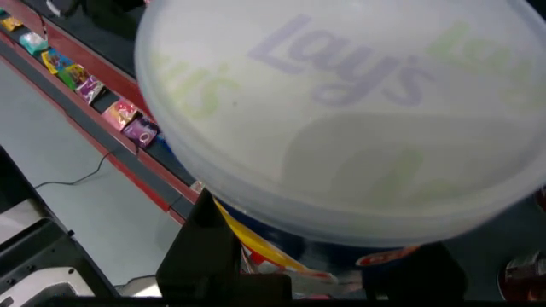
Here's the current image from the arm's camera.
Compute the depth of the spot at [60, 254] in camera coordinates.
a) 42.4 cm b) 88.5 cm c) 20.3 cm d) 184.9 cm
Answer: a
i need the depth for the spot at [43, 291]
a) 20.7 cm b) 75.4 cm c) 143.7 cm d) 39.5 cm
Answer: d
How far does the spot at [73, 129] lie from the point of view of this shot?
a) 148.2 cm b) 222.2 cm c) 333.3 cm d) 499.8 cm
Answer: a
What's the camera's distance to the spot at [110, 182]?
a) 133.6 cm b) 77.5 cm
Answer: a
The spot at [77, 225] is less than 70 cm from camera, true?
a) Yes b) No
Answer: b
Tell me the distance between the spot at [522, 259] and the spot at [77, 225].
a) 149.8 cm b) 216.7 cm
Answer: a
